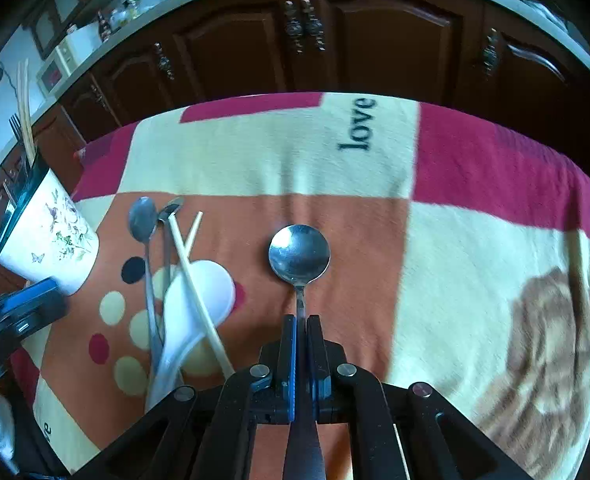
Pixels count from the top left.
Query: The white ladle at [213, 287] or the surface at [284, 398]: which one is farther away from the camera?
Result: The white ladle at [213, 287].
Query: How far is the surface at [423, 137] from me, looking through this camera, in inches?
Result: 6.5 inches.
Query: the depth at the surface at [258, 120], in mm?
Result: 208 millimetres.
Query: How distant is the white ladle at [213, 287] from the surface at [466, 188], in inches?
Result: 8.0 inches.
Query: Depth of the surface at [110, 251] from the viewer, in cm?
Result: 20.7 centimetres.
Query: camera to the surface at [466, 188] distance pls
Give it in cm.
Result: 15.4 centimetres.
